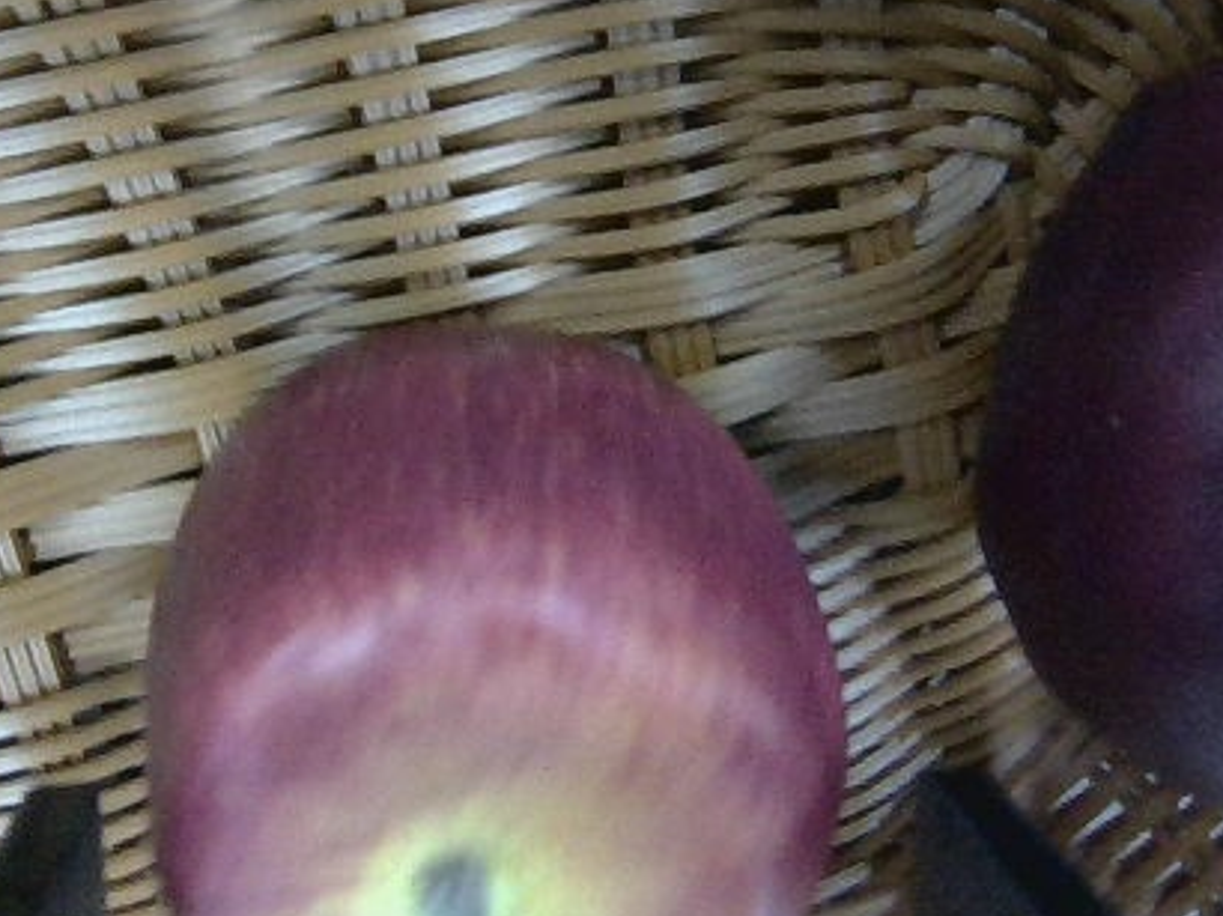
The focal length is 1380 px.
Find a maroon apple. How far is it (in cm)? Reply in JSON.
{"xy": [1197, 437], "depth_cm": 13.5}
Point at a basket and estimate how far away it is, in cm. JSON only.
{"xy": [183, 195], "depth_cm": 16.9}
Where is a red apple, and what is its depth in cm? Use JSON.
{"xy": [496, 732], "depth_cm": 12.5}
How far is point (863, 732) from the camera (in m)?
0.213
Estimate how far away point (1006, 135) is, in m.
0.186
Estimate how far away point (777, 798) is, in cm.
13.2
